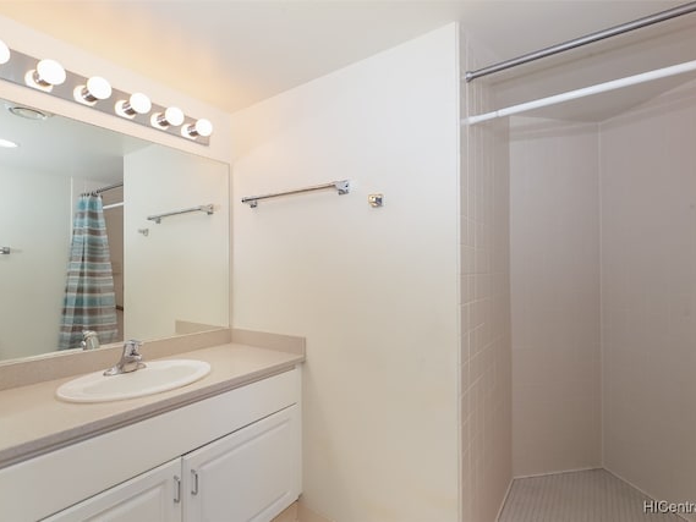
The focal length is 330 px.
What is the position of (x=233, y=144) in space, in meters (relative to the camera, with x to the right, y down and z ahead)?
(-0.71, -0.72, 2.04)

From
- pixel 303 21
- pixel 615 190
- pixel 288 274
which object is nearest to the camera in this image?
pixel 303 21

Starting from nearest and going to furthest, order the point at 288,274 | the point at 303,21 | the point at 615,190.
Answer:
the point at 303,21 < the point at 288,274 < the point at 615,190

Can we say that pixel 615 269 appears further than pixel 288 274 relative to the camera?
Yes

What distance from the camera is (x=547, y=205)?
7.11ft

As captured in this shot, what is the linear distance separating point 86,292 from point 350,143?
1383 mm

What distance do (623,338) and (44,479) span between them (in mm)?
2809

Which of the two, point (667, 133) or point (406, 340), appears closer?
point (406, 340)

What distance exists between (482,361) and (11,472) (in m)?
1.63

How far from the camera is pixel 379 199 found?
56.5 inches

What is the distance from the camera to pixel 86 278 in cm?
151

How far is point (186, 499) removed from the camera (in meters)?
1.19

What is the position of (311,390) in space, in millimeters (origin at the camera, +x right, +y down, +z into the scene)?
(-185, 653, 1665)

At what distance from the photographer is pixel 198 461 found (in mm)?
1230

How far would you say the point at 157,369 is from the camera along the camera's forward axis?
5.02 ft

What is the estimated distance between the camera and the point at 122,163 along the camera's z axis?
1.61m

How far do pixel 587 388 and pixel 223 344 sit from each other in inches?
92.6

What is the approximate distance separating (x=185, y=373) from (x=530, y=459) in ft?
7.09

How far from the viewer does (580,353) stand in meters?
2.18

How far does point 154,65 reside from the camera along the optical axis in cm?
155

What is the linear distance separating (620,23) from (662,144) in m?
0.90

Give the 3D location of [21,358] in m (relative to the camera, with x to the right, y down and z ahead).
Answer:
(-1.25, 0.37, 1.26)
